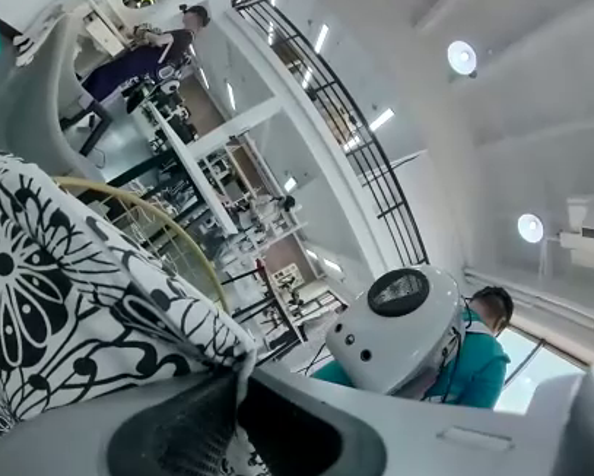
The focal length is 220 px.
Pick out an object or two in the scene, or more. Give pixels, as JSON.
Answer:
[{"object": "fabric", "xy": [13, 286]}]

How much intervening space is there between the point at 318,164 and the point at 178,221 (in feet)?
10.27

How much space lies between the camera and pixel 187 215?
2.921ft

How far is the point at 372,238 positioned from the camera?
3.92 m

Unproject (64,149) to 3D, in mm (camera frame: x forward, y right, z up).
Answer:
(246, -396, 180)

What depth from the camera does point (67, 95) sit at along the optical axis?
357 mm

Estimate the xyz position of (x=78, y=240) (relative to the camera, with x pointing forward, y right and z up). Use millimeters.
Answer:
(69, -98, 2)

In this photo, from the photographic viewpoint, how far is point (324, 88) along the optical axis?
12.761 feet

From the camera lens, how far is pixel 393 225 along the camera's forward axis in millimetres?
4281

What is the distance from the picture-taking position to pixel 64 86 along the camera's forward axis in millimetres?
326

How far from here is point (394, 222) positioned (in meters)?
4.25

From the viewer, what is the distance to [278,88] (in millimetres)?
3430
